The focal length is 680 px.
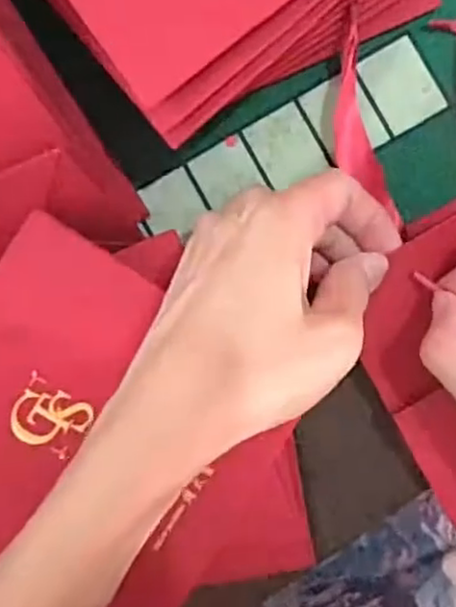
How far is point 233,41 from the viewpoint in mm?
249

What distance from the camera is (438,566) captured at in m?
0.386

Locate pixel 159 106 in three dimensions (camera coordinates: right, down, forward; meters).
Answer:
(-0.025, -0.076, 0.259)

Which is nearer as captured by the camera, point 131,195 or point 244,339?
point 244,339

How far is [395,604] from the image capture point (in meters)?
0.369

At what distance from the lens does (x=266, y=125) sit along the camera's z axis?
32.0cm

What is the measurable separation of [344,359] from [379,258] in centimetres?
5.9

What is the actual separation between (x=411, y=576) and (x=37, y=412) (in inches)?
8.58

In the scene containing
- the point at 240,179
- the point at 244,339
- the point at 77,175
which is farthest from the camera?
the point at 240,179

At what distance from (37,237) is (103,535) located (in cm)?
13.1

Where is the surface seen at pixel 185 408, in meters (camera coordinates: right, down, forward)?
(-0.011, 0.031, 0.213)

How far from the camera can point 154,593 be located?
0.299 metres

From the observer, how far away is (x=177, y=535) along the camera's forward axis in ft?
0.981

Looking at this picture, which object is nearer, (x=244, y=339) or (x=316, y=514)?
(x=244, y=339)

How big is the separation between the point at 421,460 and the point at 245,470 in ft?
0.267

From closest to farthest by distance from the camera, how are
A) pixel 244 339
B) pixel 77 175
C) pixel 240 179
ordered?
1. pixel 244 339
2. pixel 77 175
3. pixel 240 179

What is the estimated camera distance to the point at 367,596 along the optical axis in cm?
36.2

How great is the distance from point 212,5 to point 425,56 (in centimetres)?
10.9

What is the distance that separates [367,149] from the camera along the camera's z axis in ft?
0.991

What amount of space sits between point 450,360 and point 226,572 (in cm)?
13.2

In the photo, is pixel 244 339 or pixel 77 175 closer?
pixel 244 339

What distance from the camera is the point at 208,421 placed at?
8.49 inches

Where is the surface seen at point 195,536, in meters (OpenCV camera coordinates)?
(-0.011, 0.095, 0.297)
